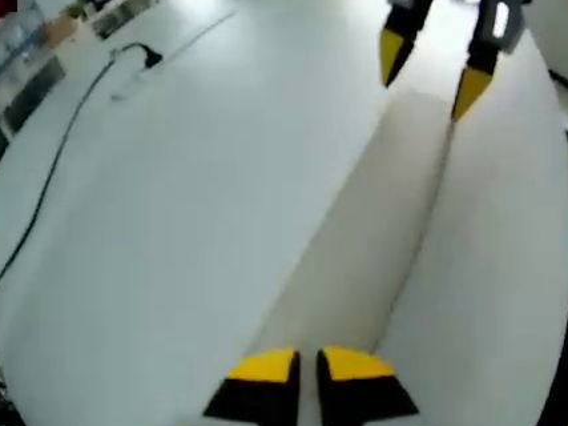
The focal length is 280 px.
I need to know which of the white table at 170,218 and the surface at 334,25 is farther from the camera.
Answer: surface at 334,25
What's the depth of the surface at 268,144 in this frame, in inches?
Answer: 9.2
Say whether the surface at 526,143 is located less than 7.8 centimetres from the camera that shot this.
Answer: No.
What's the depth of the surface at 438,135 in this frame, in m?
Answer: 0.194
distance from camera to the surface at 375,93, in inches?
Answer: 9.6
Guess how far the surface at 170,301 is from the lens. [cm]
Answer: 18.2
